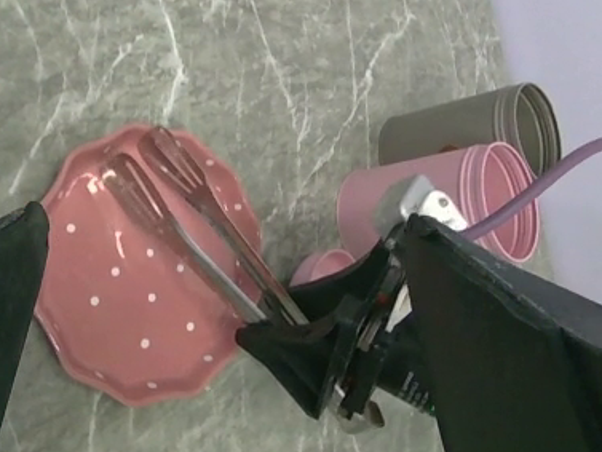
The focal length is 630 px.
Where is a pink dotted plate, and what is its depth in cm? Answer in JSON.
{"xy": [134, 323], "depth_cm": 43.9}
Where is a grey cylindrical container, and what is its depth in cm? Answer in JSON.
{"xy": [404, 131], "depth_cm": 67.7}
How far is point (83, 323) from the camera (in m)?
0.414
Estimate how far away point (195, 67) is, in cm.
53.3
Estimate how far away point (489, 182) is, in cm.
59.0
